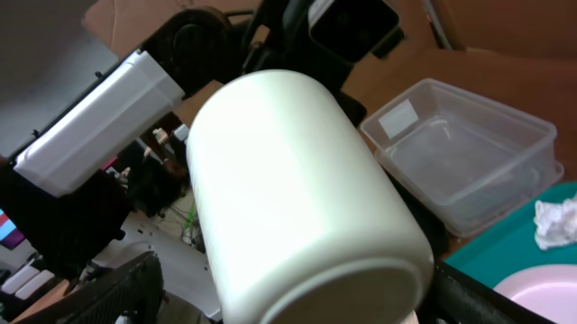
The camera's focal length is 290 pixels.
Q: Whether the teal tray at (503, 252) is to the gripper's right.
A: Yes.
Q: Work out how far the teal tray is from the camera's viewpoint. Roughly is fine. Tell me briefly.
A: That's 41 cm.
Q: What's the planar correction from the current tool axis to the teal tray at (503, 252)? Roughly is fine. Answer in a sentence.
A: The gripper should go 31 cm to the right and 22 cm down.
